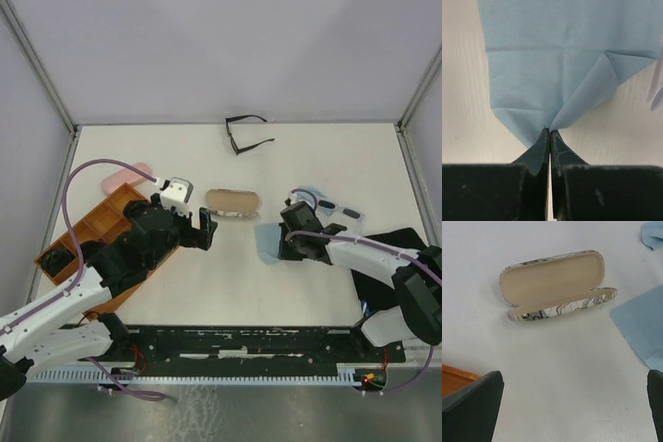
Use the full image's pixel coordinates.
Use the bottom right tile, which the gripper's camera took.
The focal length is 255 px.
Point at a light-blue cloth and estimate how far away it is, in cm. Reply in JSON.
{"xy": [656, 326], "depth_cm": 40.6}
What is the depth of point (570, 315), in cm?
38.9
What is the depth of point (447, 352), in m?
0.343
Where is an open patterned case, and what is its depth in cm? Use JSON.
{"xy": [555, 285], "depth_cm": 38.2}
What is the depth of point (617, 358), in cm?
37.8
